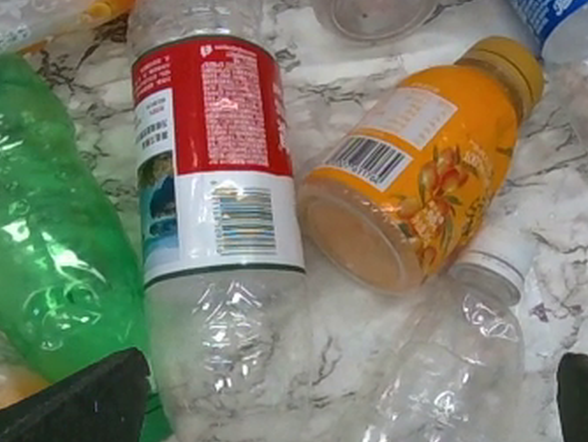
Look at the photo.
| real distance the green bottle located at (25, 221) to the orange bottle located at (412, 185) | 14.0 centimetres. |
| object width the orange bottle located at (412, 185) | 6.1 centimetres. |
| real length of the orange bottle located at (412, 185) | 12.5 centimetres. |
